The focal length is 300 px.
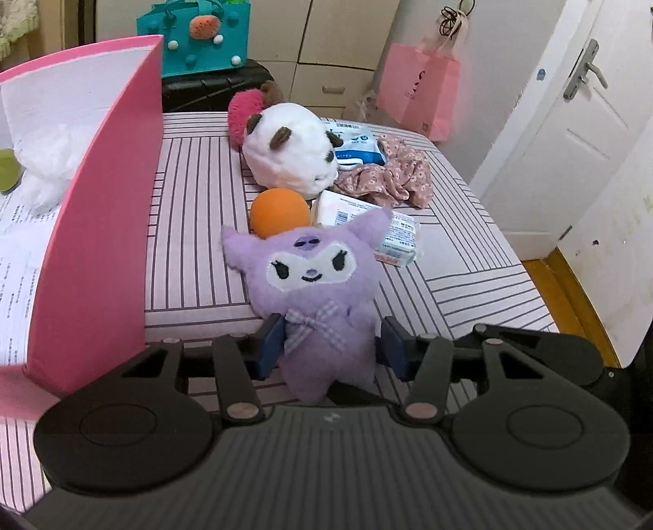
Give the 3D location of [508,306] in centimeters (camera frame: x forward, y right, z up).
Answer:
(24.2, 16.4, -5.0)

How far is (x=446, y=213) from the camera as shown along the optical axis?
0.304 meters

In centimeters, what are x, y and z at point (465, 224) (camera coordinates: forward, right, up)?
(30.3, 14.6, 3.0)

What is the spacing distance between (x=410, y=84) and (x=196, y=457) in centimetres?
102.6

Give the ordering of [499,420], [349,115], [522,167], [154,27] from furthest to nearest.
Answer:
[349,115], [522,167], [154,27], [499,420]

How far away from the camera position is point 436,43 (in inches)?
29.45

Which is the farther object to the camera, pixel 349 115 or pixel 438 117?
pixel 349 115

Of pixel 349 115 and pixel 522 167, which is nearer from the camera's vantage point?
pixel 522 167

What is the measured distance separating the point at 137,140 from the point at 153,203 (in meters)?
0.069

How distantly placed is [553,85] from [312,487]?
91.7 centimetres

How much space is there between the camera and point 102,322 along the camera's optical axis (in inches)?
3.41

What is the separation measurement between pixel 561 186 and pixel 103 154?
1311 millimetres

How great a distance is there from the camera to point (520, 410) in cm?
5.1

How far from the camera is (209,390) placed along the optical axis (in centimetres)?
14.4

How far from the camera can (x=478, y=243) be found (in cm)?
28.7

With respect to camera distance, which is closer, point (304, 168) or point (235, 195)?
point (304, 168)

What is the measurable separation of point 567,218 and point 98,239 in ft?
5.348

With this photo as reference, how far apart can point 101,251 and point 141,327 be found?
70 millimetres

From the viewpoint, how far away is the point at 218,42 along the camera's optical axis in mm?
616

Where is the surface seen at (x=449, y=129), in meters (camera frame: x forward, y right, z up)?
(0.815, 0.361, 0.371)

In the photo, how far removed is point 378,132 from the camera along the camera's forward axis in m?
0.384

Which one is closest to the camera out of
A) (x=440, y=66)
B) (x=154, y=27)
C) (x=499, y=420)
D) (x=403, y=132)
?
(x=499, y=420)

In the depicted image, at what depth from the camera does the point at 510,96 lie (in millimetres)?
603
